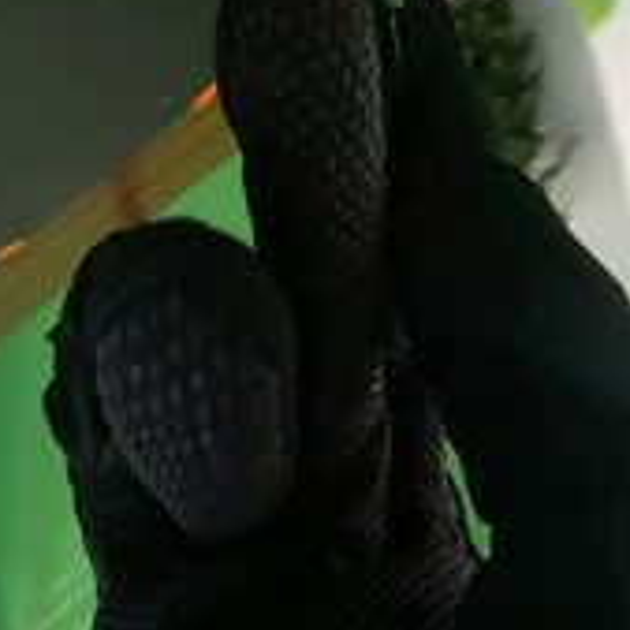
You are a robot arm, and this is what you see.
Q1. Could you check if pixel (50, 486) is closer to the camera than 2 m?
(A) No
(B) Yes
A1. B

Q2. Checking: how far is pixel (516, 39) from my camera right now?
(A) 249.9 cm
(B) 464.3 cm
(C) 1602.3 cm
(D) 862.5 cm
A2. A

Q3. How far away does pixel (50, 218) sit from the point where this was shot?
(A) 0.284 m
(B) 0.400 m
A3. A

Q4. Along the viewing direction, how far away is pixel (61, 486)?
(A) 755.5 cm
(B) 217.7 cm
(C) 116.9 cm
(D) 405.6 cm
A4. C

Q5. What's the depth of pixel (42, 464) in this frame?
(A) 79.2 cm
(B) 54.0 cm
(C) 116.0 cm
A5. C

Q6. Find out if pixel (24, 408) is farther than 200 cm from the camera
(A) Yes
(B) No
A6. B

